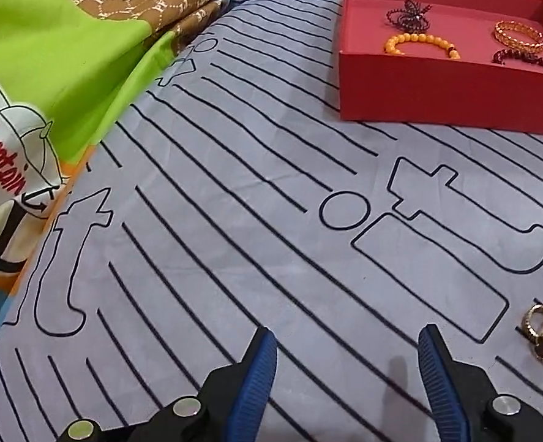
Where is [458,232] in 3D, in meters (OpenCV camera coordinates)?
(0.090, 0.005, 0.167)

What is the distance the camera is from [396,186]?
19.1 centimetres

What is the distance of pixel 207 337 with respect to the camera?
0.16 metres

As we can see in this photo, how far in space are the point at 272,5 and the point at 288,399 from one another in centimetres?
38.7

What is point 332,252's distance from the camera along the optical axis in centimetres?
17.2

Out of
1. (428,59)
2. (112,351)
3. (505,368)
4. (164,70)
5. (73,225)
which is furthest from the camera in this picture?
(164,70)

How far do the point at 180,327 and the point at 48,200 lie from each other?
0.19 metres

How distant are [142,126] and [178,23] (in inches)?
6.98

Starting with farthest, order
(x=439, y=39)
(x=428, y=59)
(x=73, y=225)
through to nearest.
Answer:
1. (x=439, y=39)
2. (x=73, y=225)
3. (x=428, y=59)

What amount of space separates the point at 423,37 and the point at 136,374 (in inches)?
12.90

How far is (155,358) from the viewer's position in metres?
0.15

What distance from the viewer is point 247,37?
0.33 meters

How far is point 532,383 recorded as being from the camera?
117 mm

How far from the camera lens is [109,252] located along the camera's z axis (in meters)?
0.19

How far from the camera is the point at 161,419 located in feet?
0.24

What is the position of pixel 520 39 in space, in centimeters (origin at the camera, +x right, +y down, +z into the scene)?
(24.1, -19.1, 28.8)

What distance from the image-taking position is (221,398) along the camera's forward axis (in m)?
0.09

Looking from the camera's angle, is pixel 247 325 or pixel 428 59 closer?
pixel 247 325

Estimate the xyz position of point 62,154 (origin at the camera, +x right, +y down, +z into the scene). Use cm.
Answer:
(-18.4, -5.7, 28.8)

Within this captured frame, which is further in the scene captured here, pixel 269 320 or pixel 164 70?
pixel 164 70

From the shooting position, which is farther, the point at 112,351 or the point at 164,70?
the point at 164,70

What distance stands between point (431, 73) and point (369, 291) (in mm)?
127

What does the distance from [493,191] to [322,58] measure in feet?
0.57
